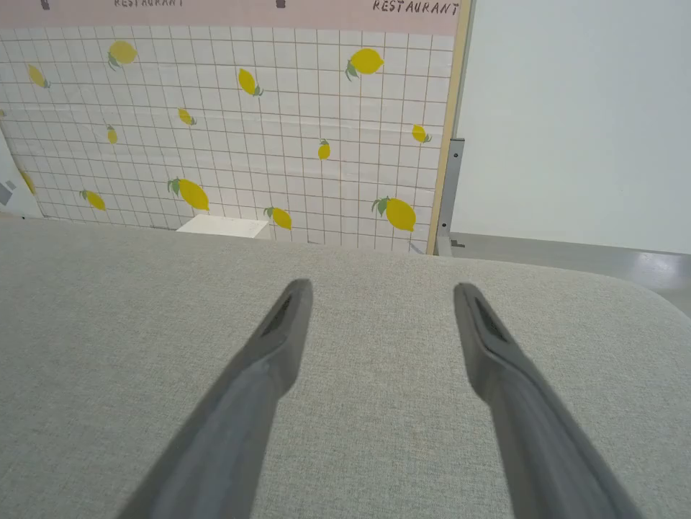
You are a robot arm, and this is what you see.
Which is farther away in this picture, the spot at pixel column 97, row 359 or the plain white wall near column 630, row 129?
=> the plain white wall near column 630, row 129
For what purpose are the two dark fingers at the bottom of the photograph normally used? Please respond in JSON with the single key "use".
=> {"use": "grasping and holding objects"}
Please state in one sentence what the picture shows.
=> The picture shows two grey gripper fingers extended over an empty, grey speckled surface, with a lemon-patterned grid covering and a plain white panel behind it.
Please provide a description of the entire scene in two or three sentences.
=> A broad grey surface with a fine, speckled texture fills the lower part of the view, and two grey gripper fingers reach over it from the bottom edge. Behind it stands a white covering with a grid pattern and yellow lemons, topped by a pink band bearing the word "RESTAURANT". To the right are a metal bracket and a plain white panel.
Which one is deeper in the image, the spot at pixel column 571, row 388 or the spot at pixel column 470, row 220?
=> the spot at pixel column 470, row 220
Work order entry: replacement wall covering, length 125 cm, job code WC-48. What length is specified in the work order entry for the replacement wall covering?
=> 125 cm
